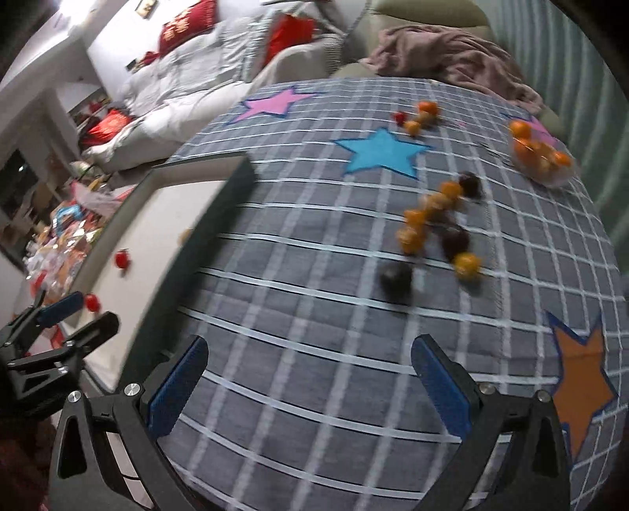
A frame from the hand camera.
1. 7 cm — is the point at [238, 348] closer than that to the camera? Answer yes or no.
no
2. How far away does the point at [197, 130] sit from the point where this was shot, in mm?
1098 mm
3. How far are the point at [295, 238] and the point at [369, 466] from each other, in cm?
19 cm
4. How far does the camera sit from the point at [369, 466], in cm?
11 cm
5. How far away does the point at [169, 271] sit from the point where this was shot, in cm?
18 cm
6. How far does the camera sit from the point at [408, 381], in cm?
13 cm
